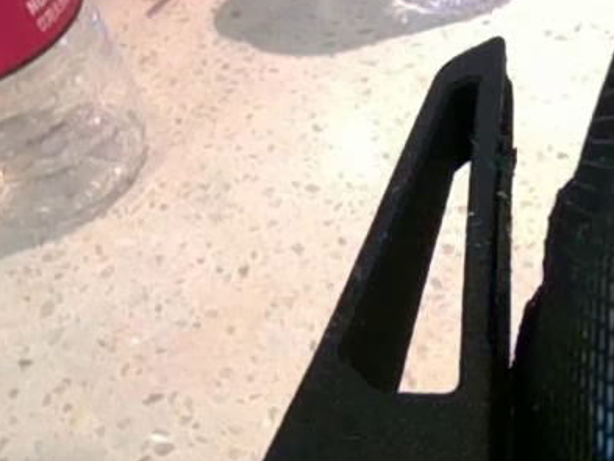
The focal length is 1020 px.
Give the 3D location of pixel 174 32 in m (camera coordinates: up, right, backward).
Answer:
(0.075, -0.048, -0.394)

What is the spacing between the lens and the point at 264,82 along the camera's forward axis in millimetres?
362

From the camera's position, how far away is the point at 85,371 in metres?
0.30

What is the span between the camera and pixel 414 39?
0.35 metres

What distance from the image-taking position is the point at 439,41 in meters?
0.35

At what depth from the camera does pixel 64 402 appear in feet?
0.96

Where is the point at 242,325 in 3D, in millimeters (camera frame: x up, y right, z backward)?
(-26, -16, -294)

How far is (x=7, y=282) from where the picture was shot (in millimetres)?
328

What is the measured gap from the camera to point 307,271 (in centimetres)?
30.1

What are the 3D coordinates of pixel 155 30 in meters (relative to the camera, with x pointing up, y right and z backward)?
(0.076, -0.056, -0.396)

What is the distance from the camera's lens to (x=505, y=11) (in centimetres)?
35.4

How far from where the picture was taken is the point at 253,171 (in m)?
0.33
